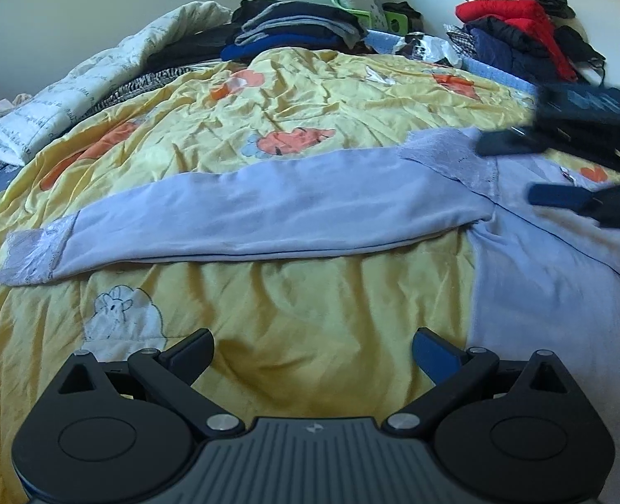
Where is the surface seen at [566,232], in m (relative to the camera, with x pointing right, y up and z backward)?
(0.225, 0.018, -0.202)

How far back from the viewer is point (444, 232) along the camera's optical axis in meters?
0.201

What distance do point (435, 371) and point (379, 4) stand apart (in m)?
2.325

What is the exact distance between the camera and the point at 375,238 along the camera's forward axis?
0.618 ft

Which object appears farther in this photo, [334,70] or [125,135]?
[334,70]

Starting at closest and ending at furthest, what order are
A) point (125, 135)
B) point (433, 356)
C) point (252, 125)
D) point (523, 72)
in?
point (433, 356) → point (252, 125) → point (125, 135) → point (523, 72)

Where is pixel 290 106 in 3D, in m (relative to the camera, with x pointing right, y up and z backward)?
(-0.024, 0.175, -0.343)

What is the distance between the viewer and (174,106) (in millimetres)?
394

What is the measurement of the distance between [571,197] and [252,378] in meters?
0.208

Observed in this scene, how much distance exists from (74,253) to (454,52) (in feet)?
2.831

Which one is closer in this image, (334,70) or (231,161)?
(231,161)

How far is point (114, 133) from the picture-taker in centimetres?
36.1

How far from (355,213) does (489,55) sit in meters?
1.438

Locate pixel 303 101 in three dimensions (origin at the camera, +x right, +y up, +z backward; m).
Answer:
(-0.009, 0.189, -0.356)

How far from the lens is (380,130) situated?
0.995 ft

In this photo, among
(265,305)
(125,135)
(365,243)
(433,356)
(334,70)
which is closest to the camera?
(433,356)

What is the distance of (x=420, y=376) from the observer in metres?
0.138

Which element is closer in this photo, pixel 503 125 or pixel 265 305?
pixel 265 305

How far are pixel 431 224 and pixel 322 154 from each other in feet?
0.394

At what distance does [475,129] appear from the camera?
29.4 centimetres

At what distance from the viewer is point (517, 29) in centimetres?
87.8

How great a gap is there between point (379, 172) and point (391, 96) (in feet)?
0.635

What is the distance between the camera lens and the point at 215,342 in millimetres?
151
